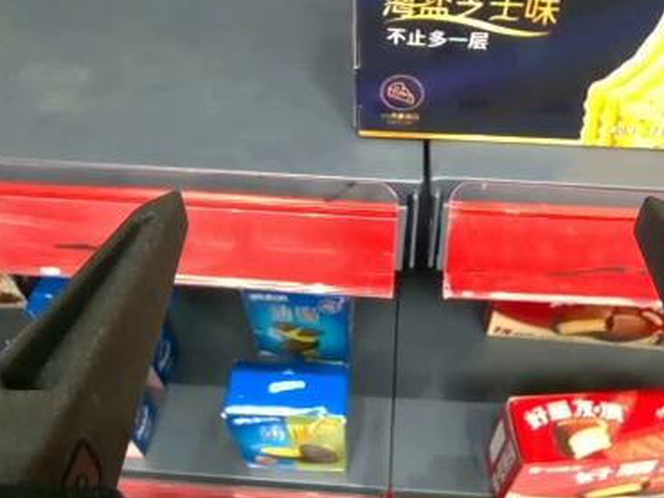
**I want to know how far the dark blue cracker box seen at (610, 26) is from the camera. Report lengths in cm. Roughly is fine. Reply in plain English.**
Around 19 cm.

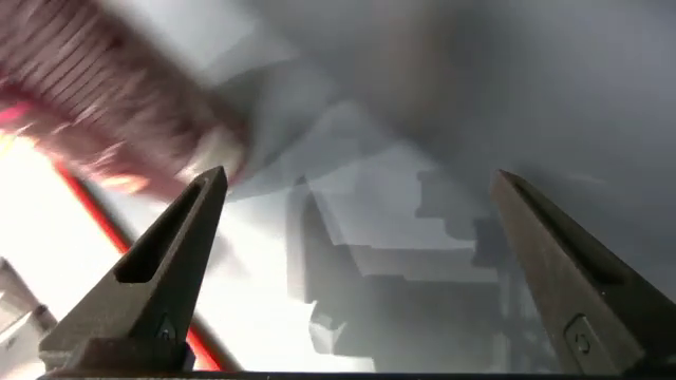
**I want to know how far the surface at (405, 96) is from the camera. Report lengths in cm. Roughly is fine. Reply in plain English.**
Around 21 cm.

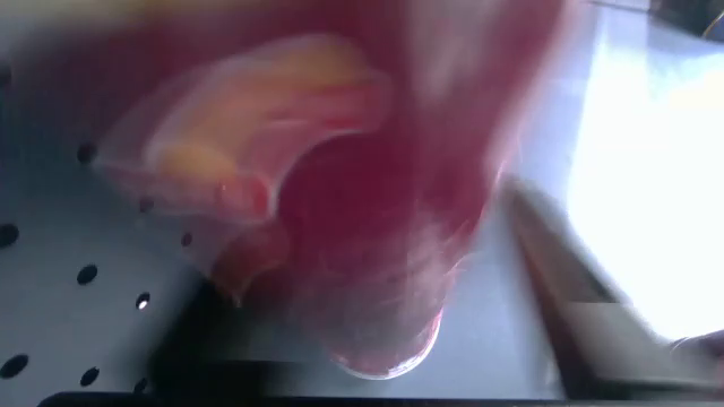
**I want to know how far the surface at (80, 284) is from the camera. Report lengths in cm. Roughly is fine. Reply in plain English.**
Around 10 cm.

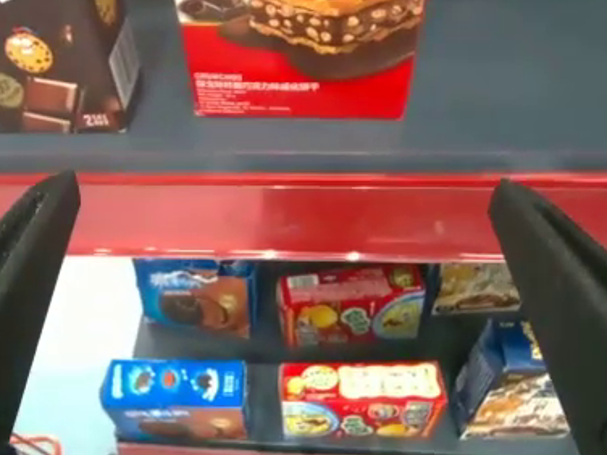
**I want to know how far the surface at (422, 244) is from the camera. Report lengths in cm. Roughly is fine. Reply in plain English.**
Around 23 cm.

